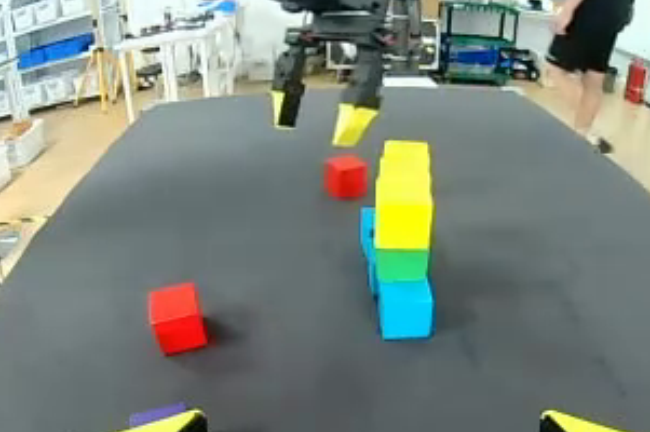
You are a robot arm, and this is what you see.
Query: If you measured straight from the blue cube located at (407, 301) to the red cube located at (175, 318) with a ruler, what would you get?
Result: 13.8 centimeters
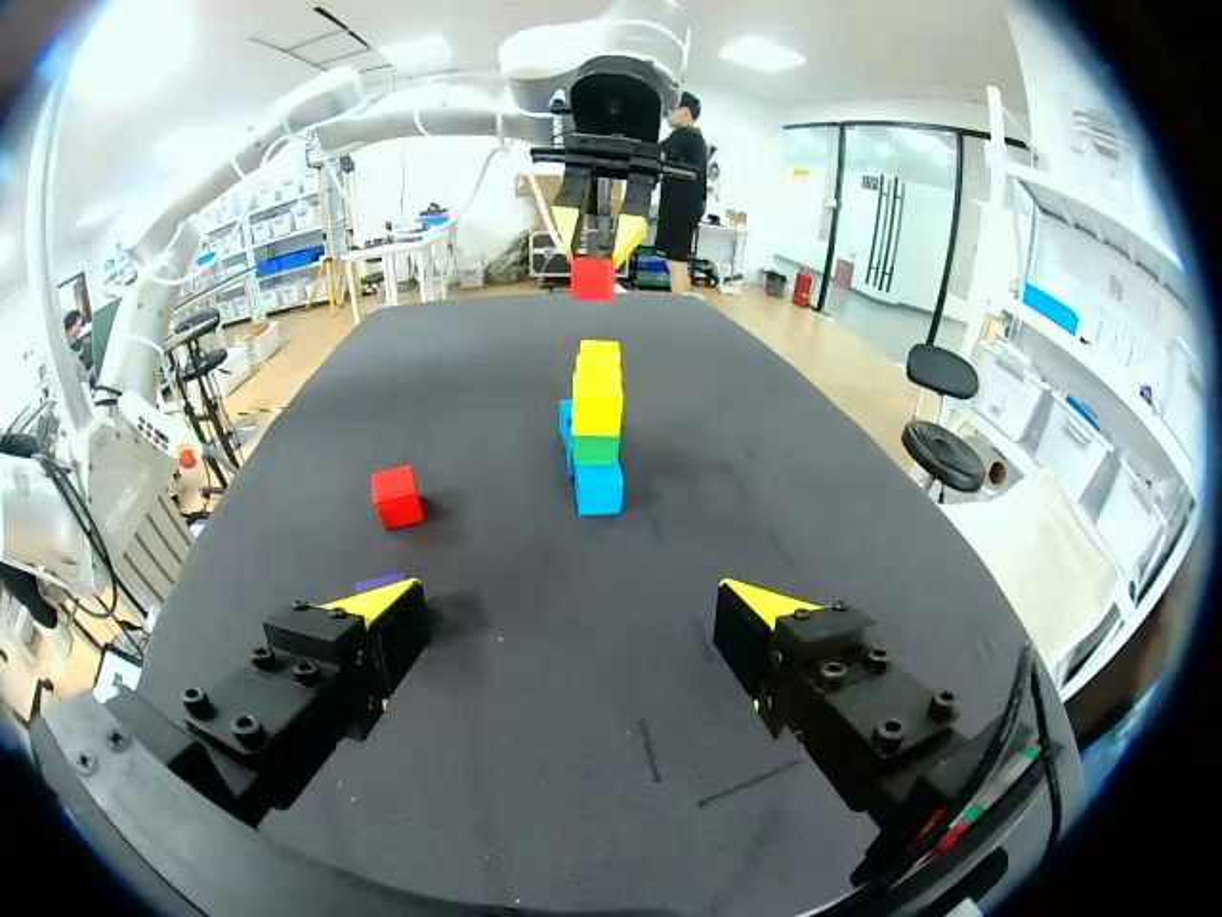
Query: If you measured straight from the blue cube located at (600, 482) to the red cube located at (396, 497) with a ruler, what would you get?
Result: 13.8 centimeters
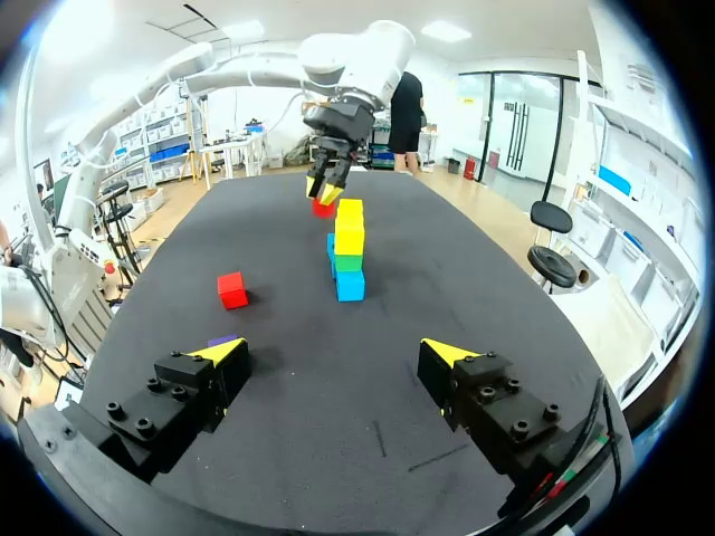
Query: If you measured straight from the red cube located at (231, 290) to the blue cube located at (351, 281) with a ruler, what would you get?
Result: 13.8 centimeters
